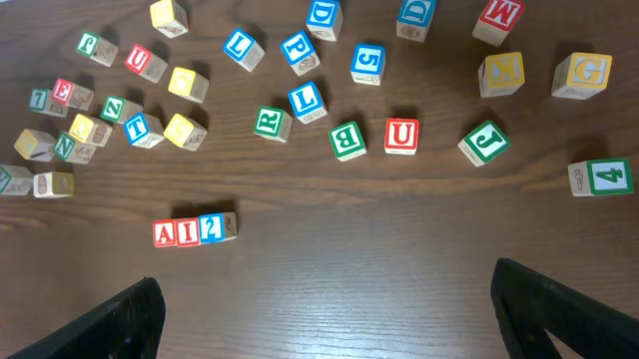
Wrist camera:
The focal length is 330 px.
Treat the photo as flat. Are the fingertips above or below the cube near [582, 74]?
below
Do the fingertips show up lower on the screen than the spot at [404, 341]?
no
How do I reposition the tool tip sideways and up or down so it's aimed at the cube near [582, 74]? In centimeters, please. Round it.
right: 23, up: 4
